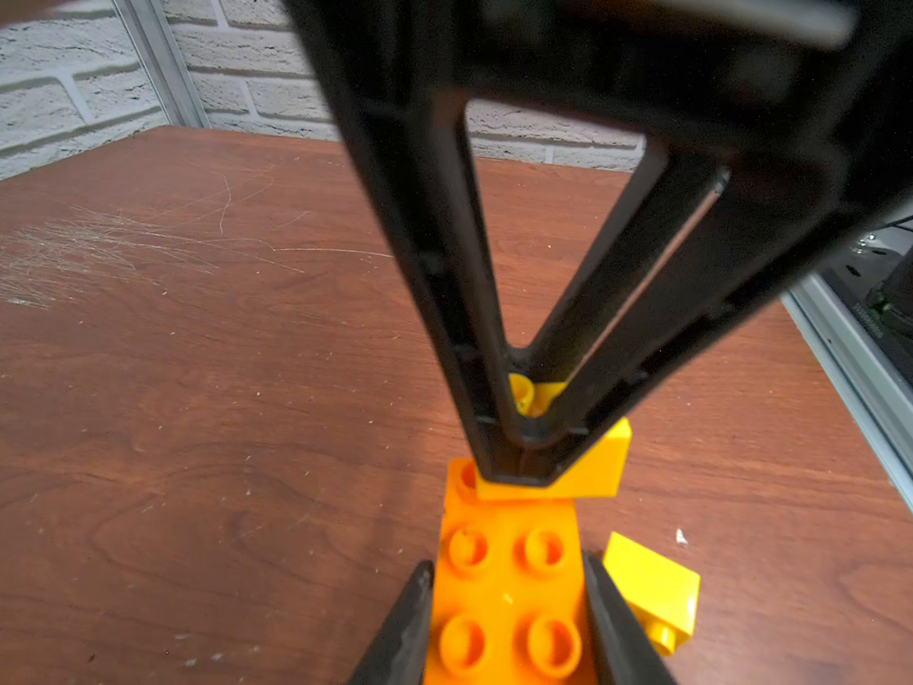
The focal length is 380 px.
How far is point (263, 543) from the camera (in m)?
0.146
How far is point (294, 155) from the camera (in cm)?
44.2
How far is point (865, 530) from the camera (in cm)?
16.0
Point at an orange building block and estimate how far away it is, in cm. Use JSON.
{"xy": [509, 615], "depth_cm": 8.1}
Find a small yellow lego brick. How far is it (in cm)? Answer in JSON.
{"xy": [658, 586], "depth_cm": 12.6}
